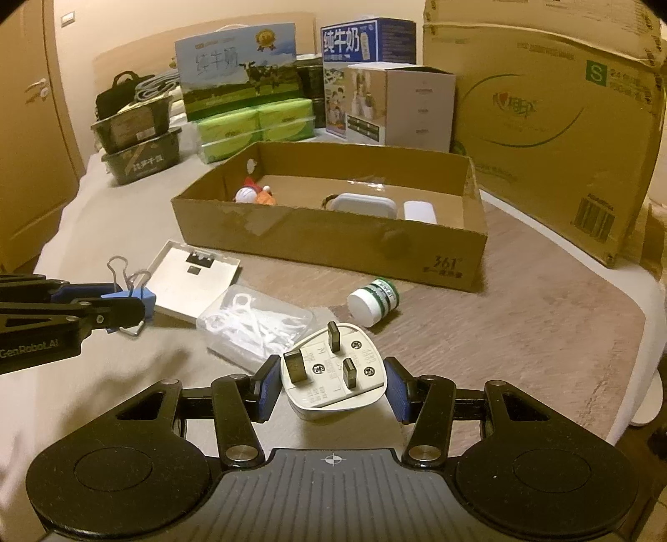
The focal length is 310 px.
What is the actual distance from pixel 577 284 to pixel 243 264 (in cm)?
37.2

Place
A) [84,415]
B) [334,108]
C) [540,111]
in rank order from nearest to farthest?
[84,415] < [540,111] < [334,108]

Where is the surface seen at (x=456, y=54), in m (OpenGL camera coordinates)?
(0.187, 0.359, -0.352)

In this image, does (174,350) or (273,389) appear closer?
(273,389)

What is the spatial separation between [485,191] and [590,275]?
0.722ft

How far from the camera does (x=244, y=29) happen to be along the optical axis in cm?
47.1

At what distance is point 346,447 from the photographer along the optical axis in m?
0.179

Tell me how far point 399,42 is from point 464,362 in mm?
536

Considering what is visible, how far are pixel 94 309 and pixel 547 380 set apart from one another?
1.024ft

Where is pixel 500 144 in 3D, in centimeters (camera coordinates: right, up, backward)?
(24.1, 21.0, -37.3)

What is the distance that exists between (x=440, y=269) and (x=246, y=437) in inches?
9.48

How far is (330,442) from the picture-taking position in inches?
7.18

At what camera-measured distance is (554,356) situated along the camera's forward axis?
21.2cm

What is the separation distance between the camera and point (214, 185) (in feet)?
1.235

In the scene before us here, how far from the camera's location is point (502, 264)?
1.000 feet

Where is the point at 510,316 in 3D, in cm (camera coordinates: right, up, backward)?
(15.9, -2.5, -25.1)

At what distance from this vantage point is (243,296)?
0.800ft

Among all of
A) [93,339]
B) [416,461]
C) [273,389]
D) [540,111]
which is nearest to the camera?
[416,461]

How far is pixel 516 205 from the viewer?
39.6 cm

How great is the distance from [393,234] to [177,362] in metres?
0.210

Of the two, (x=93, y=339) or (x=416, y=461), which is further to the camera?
(x=93, y=339)

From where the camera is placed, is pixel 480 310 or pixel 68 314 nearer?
pixel 68 314

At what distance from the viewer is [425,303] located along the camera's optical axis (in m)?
0.269
